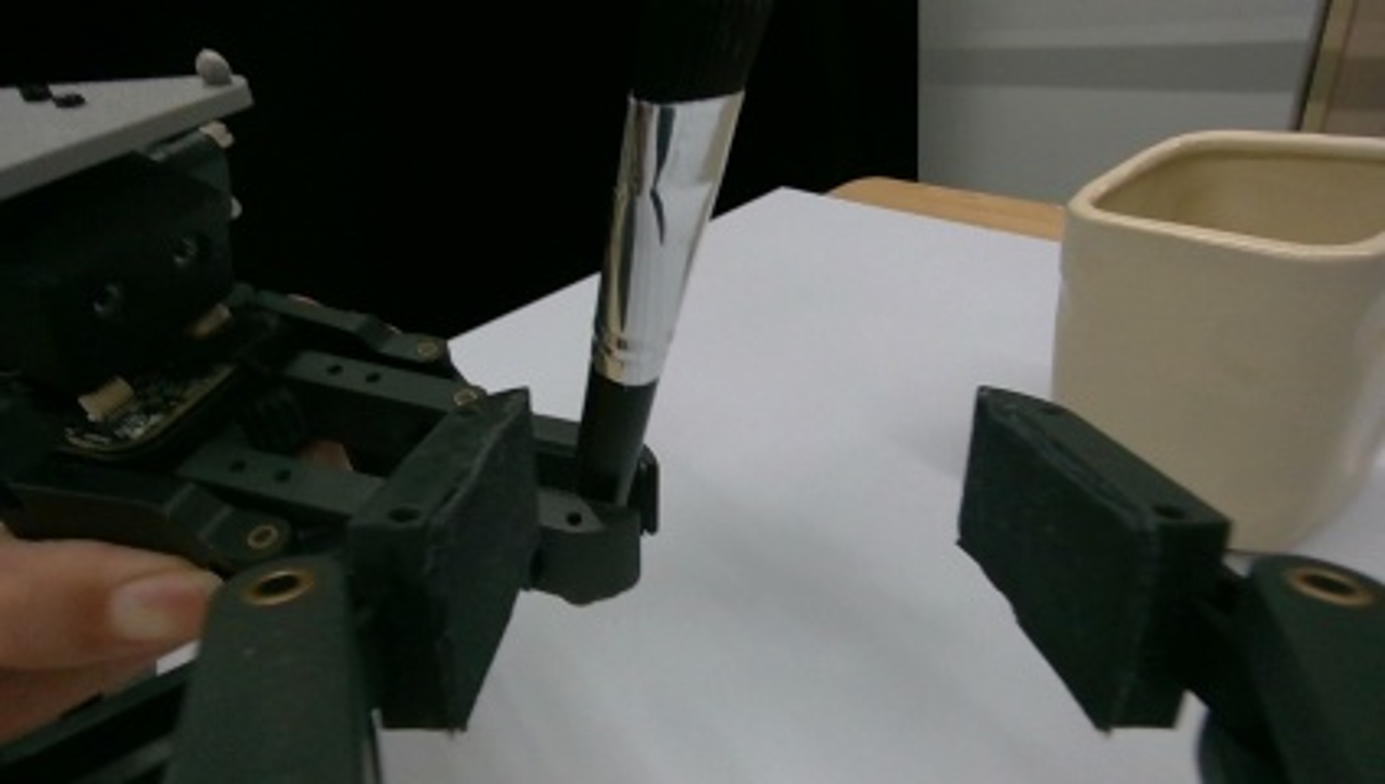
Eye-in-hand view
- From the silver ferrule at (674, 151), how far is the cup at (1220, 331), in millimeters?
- ~172mm
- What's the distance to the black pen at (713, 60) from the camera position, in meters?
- Depth: 0.085m.
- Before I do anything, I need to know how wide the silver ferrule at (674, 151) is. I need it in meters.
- Close to 0.012m.
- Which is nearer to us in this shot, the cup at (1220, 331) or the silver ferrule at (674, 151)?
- The silver ferrule is closer to the camera.
